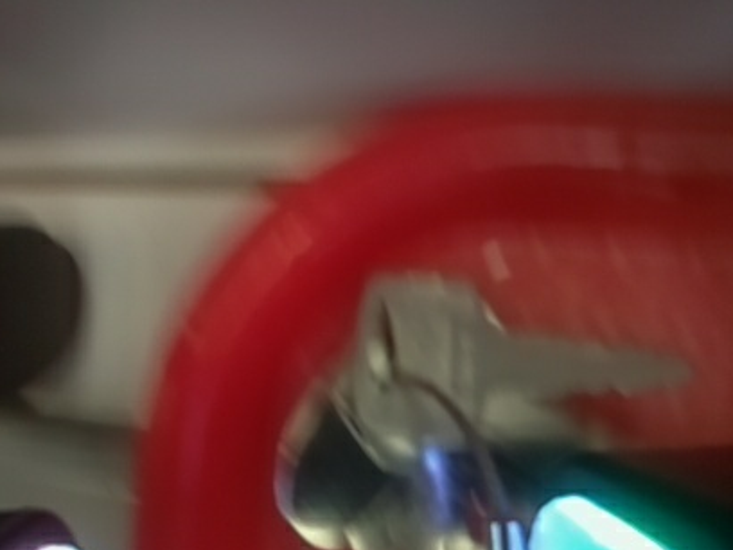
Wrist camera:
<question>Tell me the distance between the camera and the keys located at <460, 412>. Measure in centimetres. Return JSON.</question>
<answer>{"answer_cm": 8.5}</answer>
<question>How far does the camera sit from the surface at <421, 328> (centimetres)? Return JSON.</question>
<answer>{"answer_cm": 8.6}</answer>
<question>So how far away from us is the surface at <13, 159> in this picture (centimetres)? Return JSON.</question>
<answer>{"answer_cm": 10.9}</answer>
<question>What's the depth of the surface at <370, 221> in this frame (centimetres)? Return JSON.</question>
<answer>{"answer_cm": 8.2}</answer>
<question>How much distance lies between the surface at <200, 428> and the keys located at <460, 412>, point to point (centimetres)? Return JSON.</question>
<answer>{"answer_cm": 3.7}</answer>
